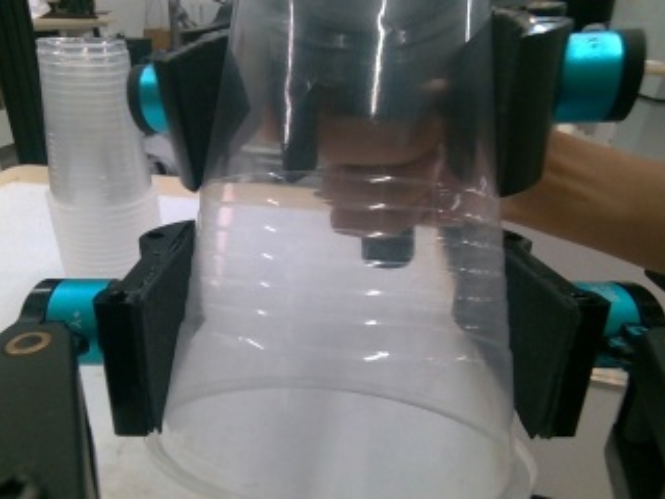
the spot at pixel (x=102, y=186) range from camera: 26.4 centimeters
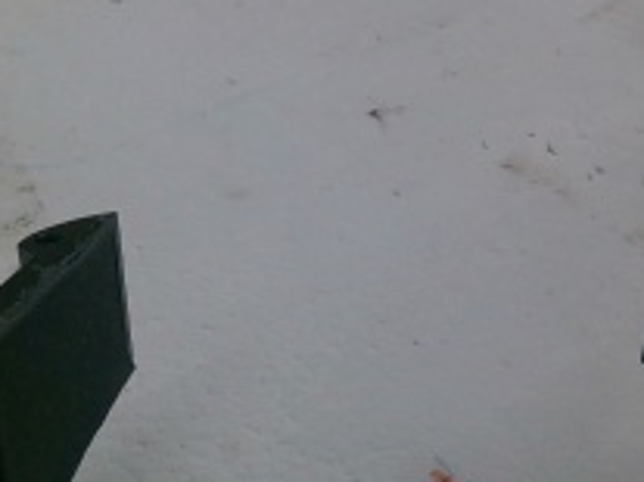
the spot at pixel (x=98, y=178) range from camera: 20.9 centimeters
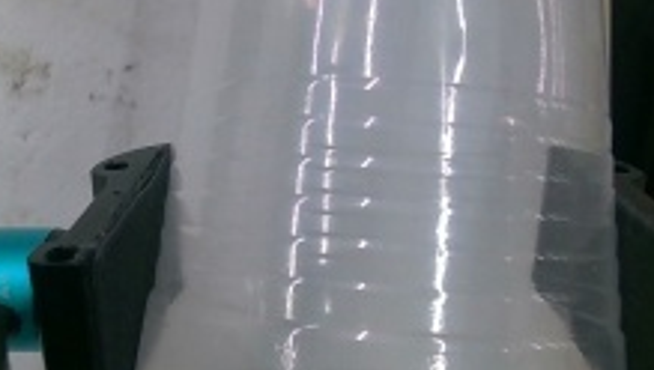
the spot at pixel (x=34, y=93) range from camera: 18.7 centimeters
